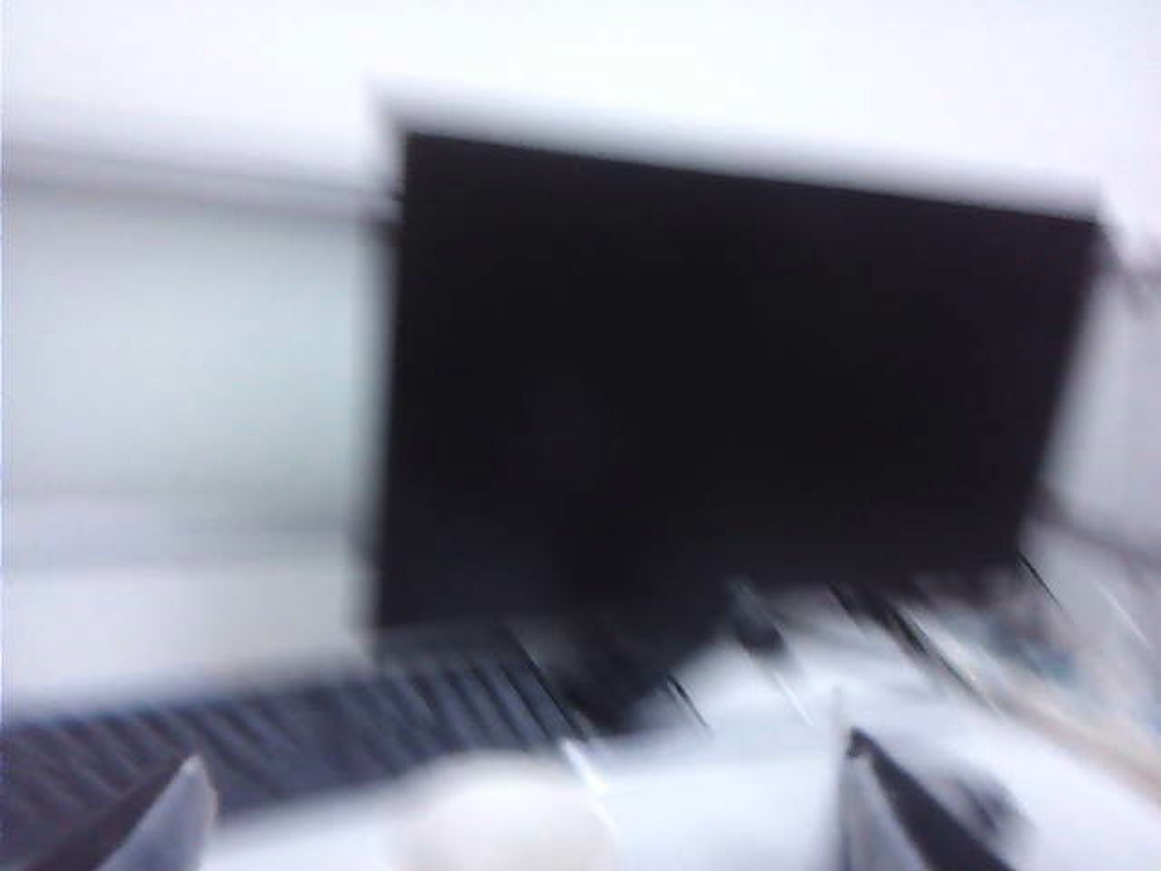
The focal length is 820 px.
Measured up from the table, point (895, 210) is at 35.8 centimeters.
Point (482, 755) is 2.2 centimeters above the table.
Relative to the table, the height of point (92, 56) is 40.8 centimeters.
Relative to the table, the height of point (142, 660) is 0.0 centimeters.
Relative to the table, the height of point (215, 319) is 23.7 centimeters.
